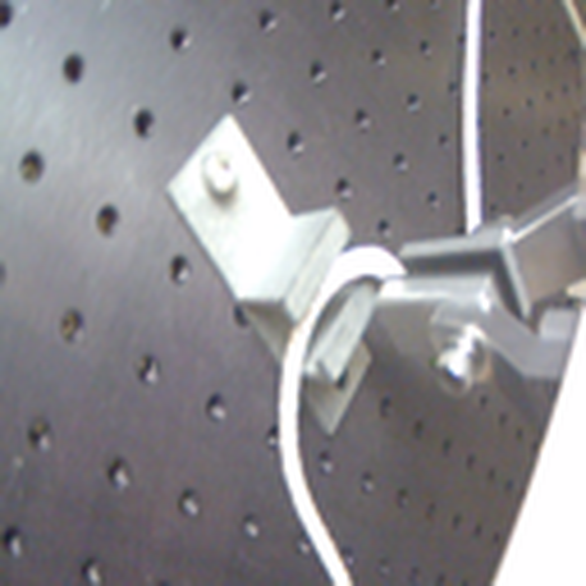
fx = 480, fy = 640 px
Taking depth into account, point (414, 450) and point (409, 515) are 0.9 inches apart.
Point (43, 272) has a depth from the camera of 4.7 inches.
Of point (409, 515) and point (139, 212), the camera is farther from point (409, 515).
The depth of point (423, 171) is 8.3 inches.
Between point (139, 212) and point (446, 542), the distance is 7.4 inches.
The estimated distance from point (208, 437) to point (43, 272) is 2.5 inches.
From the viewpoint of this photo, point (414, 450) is 8.2 inches away.
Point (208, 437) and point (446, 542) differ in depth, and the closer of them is point (208, 437).
